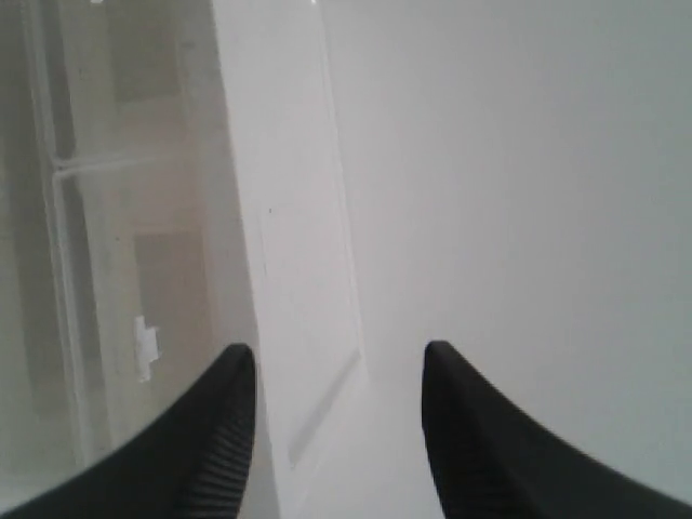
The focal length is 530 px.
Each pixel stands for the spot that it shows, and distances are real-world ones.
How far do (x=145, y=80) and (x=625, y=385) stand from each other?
1.339 ft

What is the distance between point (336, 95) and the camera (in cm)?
47.9

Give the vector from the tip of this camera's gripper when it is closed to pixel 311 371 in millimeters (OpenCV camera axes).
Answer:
(-19, 48, 195)

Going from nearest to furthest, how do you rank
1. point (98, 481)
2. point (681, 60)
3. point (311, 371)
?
point (98, 481), point (311, 371), point (681, 60)

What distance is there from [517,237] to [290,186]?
0.221 metres

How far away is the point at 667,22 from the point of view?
1.374 feet

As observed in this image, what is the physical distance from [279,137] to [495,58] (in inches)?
9.27

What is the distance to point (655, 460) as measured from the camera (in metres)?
0.419

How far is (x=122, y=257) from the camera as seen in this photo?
0.252 m

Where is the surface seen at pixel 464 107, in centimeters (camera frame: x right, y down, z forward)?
(10.2, -11.0, 45.5)

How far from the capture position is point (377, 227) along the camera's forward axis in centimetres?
47.3

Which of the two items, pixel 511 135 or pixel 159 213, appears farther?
pixel 511 135

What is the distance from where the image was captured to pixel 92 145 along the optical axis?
25.4 centimetres

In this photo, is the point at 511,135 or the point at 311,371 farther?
the point at 511,135

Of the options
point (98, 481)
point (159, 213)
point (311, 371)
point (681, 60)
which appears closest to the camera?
point (98, 481)

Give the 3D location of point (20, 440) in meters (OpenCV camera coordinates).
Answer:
(-0.157, 0.099, 0.261)

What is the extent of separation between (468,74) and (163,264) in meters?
0.318

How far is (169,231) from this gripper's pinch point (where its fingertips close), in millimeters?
153

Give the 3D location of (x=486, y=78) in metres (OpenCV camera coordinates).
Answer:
(0.119, -0.133, 0.451)

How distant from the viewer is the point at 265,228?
0.863ft

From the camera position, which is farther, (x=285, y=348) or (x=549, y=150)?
(x=549, y=150)

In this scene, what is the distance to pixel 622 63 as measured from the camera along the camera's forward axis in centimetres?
42.7

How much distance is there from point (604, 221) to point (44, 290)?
395 millimetres

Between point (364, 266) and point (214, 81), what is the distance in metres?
0.272

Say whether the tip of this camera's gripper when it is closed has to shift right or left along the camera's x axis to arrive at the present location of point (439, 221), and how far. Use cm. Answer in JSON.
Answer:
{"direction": "right", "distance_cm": 8.3}

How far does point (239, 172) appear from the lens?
23.7cm

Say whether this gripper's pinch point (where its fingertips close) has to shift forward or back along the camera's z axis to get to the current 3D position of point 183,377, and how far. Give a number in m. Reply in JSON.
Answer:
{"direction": "forward", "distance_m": 0.125}
